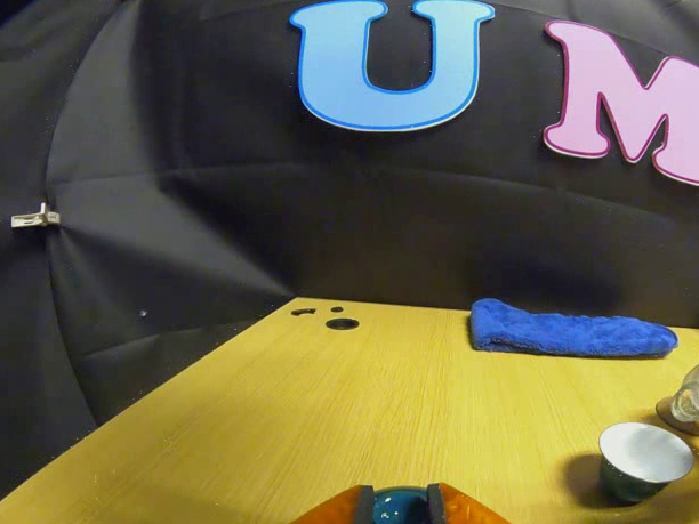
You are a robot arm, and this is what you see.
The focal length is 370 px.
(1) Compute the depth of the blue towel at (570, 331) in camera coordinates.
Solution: Approx. 0.509 meters
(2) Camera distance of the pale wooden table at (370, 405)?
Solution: Approx. 0.340 meters
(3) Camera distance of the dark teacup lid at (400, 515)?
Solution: Approx. 0.098 meters
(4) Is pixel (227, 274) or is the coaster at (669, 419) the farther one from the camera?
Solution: Pixel (227, 274)
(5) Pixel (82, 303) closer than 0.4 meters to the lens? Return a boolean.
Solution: False
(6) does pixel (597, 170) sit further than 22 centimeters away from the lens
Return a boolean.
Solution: True
